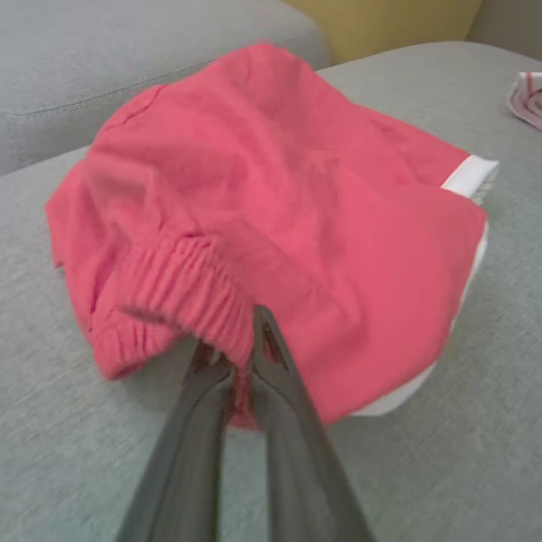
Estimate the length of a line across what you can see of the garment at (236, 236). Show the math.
True size ≈ 14.1 cm
Edges: (87, 154), (440, 349)
Size in pixels = sqrt((440 - 87)^2 + (349 - 154)^2) = 403 px
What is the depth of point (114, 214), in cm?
13.2
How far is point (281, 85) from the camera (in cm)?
20.7
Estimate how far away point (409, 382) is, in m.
0.113
